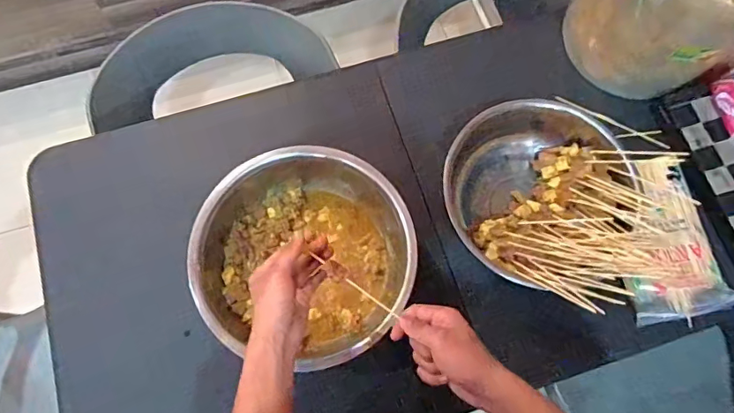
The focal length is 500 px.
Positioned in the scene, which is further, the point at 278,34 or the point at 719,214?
the point at 278,34

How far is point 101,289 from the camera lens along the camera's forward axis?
0.823 metres

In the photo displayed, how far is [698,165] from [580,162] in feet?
0.659

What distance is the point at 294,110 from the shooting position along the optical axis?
102.4 cm

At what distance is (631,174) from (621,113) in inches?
7.29

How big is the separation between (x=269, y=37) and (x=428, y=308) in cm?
68.1

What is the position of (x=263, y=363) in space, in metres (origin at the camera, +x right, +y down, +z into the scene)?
(-0.102, 0.154, 0.486)

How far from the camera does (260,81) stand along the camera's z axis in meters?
1.005

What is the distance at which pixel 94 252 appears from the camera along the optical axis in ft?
2.717

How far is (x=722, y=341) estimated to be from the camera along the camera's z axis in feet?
3.330

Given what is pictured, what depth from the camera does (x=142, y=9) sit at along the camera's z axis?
1494mm

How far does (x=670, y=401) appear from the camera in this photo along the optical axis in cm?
101.5

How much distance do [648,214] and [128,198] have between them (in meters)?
0.844

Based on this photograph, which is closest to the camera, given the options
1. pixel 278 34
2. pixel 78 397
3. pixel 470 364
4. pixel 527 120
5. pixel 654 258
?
pixel 470 364

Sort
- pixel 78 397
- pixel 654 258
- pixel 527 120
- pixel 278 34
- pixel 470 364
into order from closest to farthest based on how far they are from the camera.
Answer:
pixel 470 364
pixel 654 258
pixel 78 397
pixel 527 120
pixel 278 34

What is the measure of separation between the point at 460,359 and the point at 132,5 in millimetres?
1482

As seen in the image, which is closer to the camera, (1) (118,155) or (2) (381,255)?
(2) (381,255)

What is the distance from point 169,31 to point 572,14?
72.1 cm

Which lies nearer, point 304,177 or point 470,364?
point 470,364

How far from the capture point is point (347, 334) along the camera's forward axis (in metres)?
0.698

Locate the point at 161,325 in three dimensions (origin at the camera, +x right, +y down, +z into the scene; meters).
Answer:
(-0.364, 0.211, 0.879)

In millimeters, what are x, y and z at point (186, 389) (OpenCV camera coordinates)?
(-314, 319, 862)

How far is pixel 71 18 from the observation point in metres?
1.487
